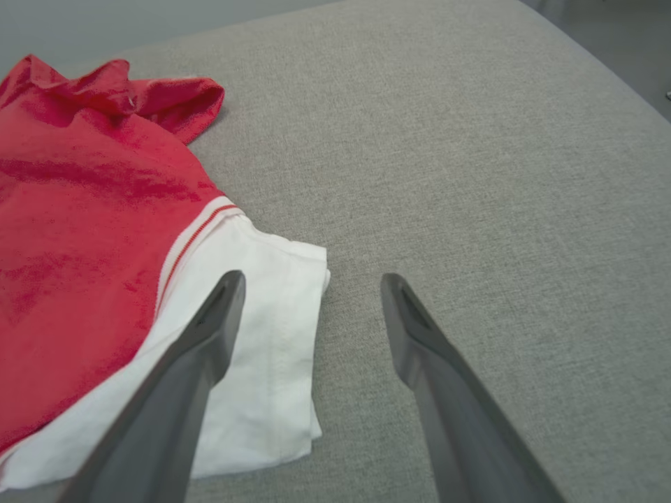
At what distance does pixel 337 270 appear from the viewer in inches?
7.09

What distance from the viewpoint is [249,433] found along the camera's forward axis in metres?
0.137

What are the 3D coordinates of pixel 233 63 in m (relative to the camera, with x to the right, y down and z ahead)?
(-0.087, -0.162, 0.286)

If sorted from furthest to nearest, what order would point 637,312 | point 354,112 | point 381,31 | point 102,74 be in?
point 381,31 > point 354,112 > point 102,74 > point 637,312

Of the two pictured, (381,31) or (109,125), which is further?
(381,31)

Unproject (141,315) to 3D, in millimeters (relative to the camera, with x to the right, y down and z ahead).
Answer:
(-91, 30, 152)

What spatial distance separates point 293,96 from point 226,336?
219mm

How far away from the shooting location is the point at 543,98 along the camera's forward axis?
25.2 cm

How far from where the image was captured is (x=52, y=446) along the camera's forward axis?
11.7cm

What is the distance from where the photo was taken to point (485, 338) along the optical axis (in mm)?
166

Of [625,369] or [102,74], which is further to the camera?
[102,74]

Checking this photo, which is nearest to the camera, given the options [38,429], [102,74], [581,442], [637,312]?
[38,429]

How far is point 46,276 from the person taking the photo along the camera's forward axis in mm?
163

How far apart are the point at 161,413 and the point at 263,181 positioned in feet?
0.545

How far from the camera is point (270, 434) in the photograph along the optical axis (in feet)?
0.451

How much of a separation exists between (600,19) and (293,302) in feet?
4.863

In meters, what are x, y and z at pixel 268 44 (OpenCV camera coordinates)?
(-0.060, -0.188, 0.304)

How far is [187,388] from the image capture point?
0.068m

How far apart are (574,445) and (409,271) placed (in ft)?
0.319

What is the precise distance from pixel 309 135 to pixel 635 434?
225 millimetres

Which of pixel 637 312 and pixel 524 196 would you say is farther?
pixel 524 196

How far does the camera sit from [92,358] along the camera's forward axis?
0.462ft

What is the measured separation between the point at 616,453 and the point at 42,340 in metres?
0.260
